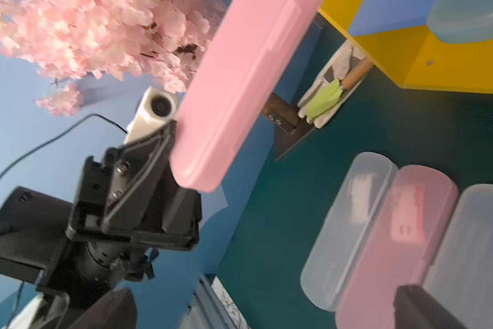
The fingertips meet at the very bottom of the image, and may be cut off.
What is the forward (approach-axis) distance from the jaw tips to the counter pink case @ (410, 224)? [cm] Answer in JSON. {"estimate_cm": 21.6}
Relative to my gripper, is the counter pink case @ (410, 224) on the left or the right? Answer in JSON. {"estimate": "right"}
